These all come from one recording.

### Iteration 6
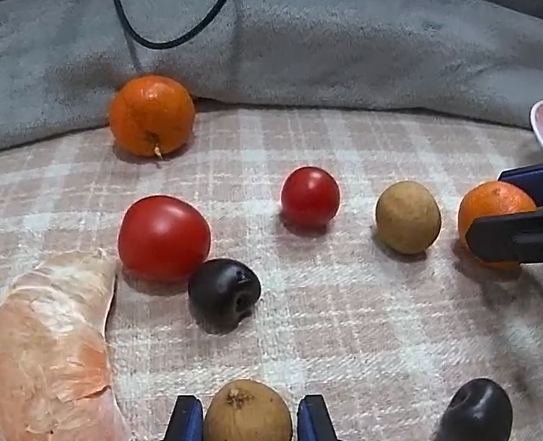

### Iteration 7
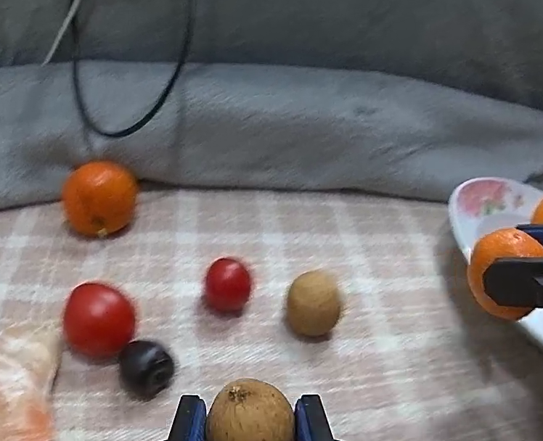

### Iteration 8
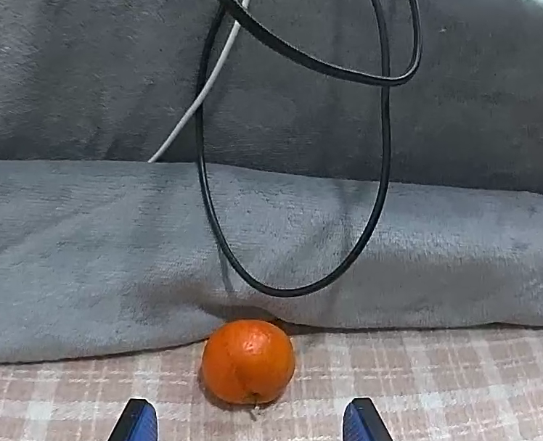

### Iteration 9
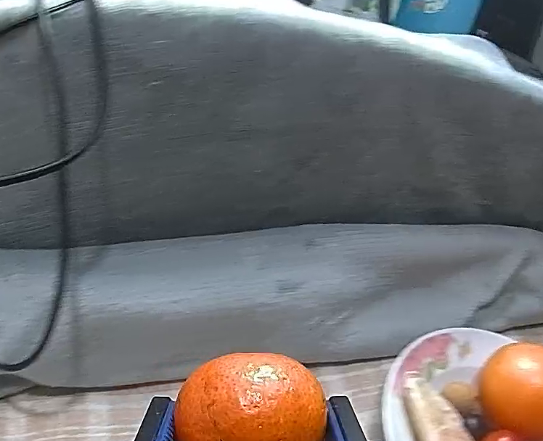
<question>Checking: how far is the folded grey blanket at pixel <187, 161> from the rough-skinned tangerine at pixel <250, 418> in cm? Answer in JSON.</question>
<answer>{"result_cm": 16.7}</answer>
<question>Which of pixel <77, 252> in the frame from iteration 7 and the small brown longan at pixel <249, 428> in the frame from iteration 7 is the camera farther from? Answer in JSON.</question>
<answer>{"result": "pixel <77, 252> in the frame from iteration 7"}</answer>
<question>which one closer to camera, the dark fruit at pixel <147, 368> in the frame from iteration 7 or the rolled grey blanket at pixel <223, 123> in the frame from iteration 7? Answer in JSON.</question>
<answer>{"result": "dark fruit"}</answer>
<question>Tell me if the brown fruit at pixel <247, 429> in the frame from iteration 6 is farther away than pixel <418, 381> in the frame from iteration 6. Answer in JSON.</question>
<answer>{"result": false}</answer>
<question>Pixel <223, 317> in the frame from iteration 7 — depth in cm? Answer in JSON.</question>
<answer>{"result_cm": 20.6}</answer>
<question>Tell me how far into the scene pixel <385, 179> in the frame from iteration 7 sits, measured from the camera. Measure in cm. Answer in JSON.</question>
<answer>{"result_cm": 30.4}</answer>
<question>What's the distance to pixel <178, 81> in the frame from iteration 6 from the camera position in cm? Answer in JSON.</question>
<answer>{"result_cm": 23.0}</answer>
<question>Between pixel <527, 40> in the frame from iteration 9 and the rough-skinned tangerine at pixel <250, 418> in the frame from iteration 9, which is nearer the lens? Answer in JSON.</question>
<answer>{"result": "rough-skinned tangerine at pixel <250, 418> in the frame from iteration 9"}</answer>
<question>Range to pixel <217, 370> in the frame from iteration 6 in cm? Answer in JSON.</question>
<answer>{"result_cm": 13.6}</answer>
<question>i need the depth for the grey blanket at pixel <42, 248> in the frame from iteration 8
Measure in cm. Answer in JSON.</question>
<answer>{"result_cm": 19.0}</answer>
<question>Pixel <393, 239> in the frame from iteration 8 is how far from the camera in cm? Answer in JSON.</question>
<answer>{"result_cm": 21.6}</answer>
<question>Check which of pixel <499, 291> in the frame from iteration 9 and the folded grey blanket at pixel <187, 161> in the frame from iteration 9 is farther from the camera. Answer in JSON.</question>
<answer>{"result": "pixel <499, 291> in the frame from iteration 9"}</answer>
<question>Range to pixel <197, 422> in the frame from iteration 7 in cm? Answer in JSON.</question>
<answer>{"result_cm": 10.3}</answer>
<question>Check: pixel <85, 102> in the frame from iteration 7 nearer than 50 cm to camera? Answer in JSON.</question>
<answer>{"result": true}</answer>
